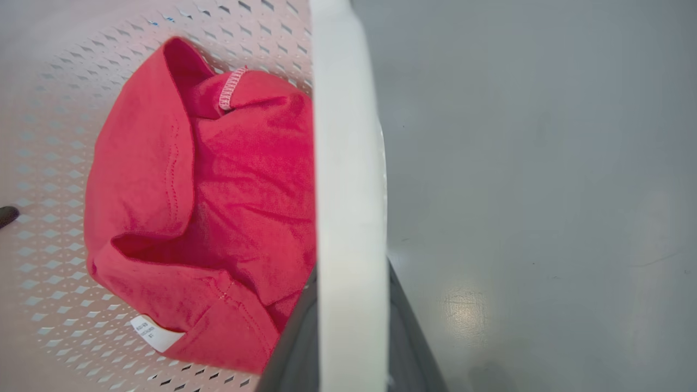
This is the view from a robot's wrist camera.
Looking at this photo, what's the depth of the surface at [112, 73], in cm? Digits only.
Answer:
16.9
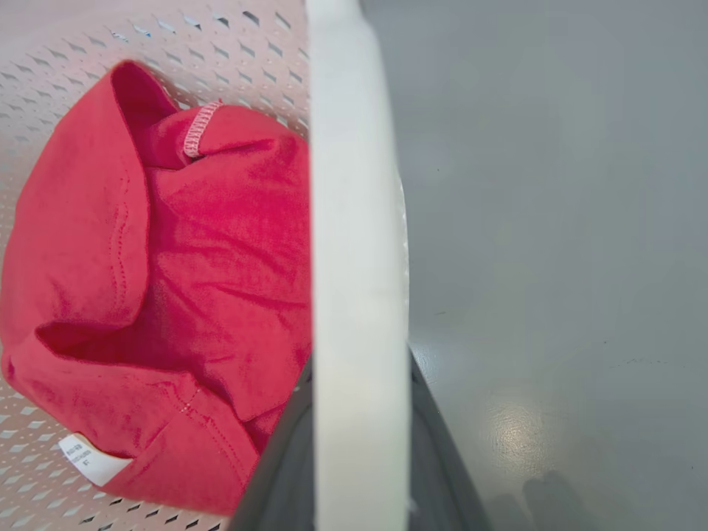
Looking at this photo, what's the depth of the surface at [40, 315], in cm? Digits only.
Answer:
15.0
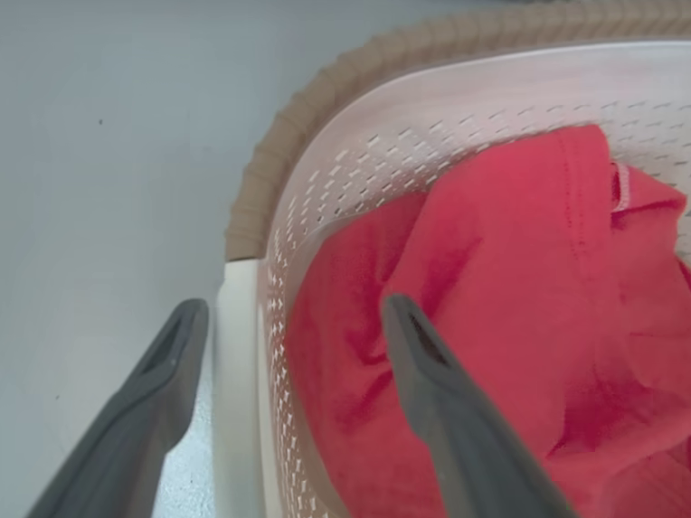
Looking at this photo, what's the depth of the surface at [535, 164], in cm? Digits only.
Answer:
14.6
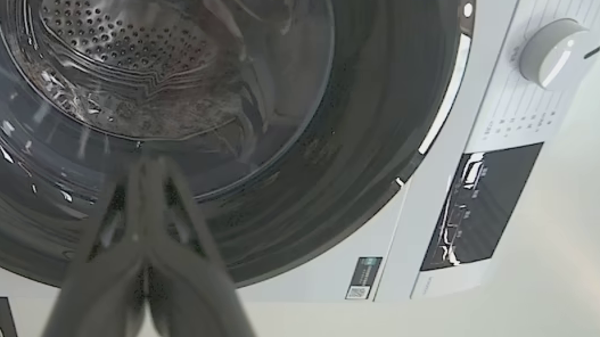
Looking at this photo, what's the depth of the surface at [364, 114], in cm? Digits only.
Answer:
46.3
